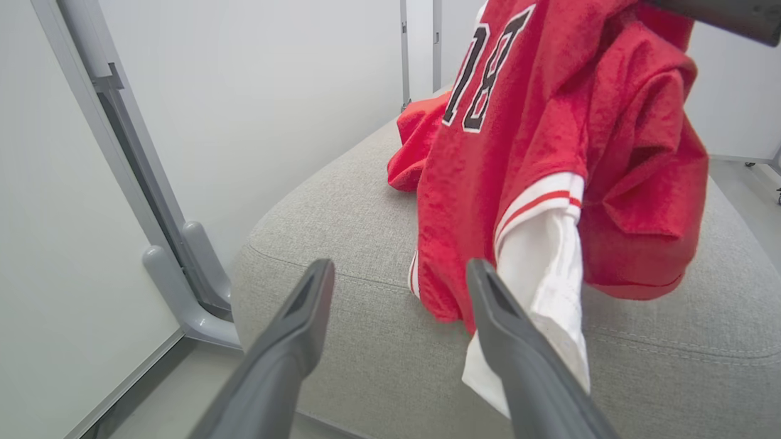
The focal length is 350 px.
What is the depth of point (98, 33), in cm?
42.9
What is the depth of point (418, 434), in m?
0.35
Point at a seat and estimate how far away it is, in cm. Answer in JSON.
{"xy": [354, 235], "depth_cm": 34.3}
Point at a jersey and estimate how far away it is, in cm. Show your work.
Position in the image: (525, 142)
Edge pixels: (417, 208), (703, 208)
Size in pixels = 703 - 417 = 286 px
Real size ≈ 15.7 cm
Distance from the camera = focal length * real size / size in pixels = 350 * 15.7 / 286 = 19.2 cm
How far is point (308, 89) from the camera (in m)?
0.85
